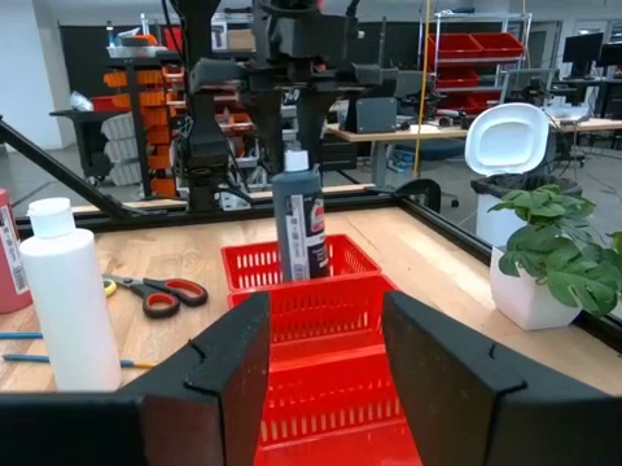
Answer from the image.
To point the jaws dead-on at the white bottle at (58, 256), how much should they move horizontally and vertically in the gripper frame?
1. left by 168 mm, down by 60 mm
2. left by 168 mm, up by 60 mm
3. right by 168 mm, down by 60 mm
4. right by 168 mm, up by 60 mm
1. left by 168 mm, down by 60 mm
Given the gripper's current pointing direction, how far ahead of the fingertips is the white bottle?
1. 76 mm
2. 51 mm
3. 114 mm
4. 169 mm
4. 169 mm
